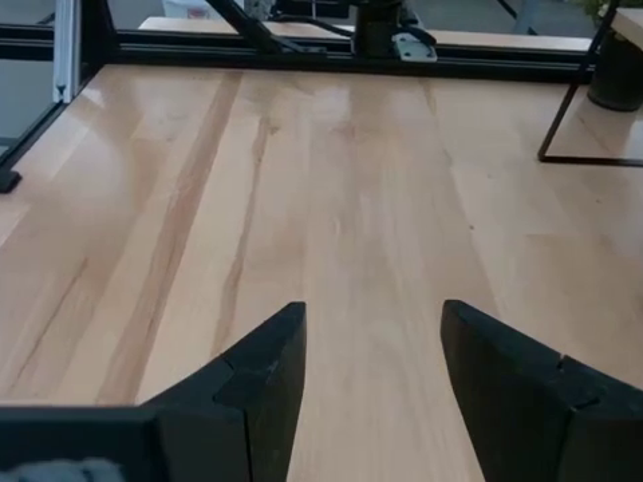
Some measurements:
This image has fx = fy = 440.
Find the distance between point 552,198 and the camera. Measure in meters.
Roughly 0.402 meters.
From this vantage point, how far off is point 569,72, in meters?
It's about 0.574 meters away.
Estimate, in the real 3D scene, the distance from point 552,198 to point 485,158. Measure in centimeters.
About 8.0 centimeters apart.
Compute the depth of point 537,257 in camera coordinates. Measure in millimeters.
About 346 millimeters from the camera.
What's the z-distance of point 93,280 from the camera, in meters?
I'd say 0.318 meters.
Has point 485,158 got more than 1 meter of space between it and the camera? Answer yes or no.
No.
